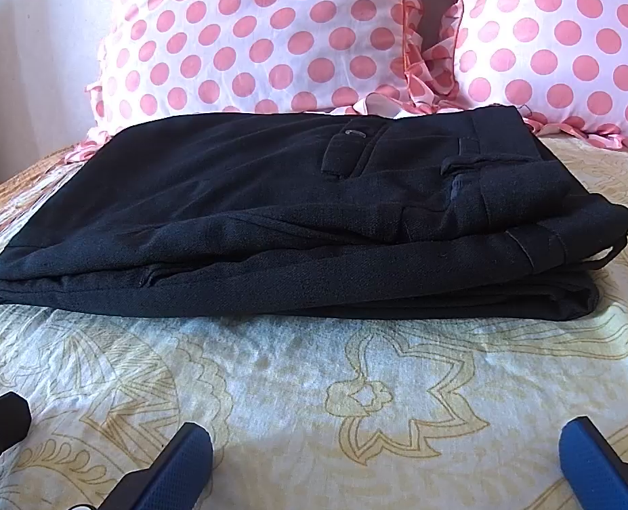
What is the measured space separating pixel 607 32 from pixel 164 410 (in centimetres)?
47.4

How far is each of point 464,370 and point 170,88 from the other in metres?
0.471

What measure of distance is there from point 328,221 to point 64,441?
124 mm

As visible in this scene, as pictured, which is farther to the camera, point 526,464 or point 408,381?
point 408,381

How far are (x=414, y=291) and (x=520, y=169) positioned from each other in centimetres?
6.6

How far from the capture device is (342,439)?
11.3 cm

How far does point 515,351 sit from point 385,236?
0.062 m

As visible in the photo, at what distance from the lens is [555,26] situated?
1.072ft

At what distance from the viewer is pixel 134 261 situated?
0.163 m

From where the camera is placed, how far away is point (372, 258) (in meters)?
0.139

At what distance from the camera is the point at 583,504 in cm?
7.3

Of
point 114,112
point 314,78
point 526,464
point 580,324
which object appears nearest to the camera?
point 526,464

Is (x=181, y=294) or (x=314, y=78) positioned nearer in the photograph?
(x=181, y=294)

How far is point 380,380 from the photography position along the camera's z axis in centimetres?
13.1

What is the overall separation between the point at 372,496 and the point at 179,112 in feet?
1.576

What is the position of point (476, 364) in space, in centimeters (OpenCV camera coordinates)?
(5.5, 3.7, 13.1)

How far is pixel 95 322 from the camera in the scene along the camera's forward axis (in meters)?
0.180

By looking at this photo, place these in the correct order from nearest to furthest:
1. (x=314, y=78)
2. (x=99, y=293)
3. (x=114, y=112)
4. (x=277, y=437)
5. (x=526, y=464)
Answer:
(x=526, y=464) < (x=277, y=437) < (x=99, y=293) < (x=314, y=78) < (x=114, y=112)

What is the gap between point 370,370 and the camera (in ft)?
0.446

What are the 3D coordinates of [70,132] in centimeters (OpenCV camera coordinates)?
(-47.6, -24.5, 68.5)

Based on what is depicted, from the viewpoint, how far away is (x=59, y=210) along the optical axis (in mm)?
238

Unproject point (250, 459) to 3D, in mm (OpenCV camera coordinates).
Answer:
(-20, 58, 110)

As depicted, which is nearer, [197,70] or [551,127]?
[551,127]
